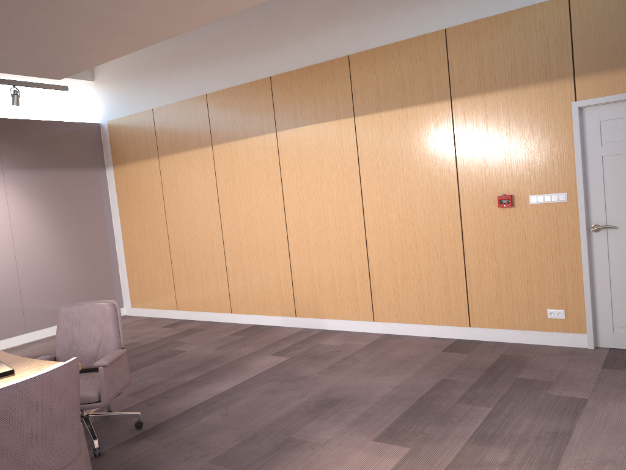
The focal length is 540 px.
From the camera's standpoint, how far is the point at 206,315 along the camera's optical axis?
757cm

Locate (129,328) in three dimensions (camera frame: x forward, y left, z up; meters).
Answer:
(7.59, 2.57, -1.31)

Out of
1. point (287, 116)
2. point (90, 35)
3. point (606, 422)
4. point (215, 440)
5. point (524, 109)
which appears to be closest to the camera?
point (606, 422)

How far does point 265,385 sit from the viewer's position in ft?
15.4

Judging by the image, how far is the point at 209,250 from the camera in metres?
7.38

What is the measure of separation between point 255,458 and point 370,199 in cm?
320

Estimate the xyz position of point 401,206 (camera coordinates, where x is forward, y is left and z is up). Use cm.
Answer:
(566, -92, 30)

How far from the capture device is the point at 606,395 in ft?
12.4

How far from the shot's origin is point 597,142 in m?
4.61

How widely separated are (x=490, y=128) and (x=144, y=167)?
198 inches

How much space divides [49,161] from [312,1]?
14.5ft

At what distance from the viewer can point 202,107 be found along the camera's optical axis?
23.4 feet

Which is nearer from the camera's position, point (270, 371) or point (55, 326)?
point (270, 371)

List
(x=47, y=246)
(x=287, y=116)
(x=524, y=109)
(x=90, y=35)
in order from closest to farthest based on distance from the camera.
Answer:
1. (x=90, y=35)
2. (x=524, y=109)
3. (x=287, y=116)
4. (x=47, y=246)

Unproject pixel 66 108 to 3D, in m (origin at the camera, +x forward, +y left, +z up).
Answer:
(8.35, 3.79, 1.94)

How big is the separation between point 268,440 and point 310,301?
2939 mm

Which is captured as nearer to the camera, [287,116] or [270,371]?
[270,371]

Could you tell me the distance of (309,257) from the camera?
253 inches

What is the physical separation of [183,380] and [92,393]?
4.72ft

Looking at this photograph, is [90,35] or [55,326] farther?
[55,326]

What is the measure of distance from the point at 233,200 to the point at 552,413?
4.61m

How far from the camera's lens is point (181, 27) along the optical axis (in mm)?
4542

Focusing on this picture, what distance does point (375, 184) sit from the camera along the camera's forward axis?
19.1 ft
